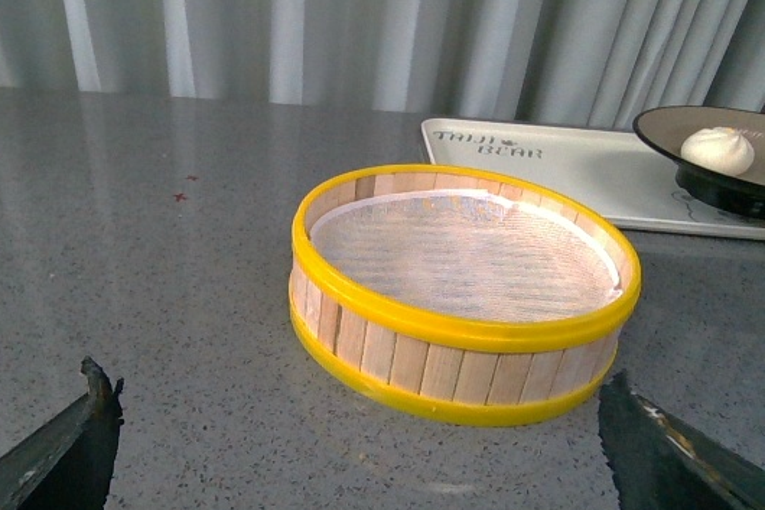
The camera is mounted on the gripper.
distance the plate at (654, 126) and the basket at (516, 367)
[centimeters]

45.9 cm.

Tell me if the basket at (516, 367) would slide into a 10 cm opening without touching the sides.

No.

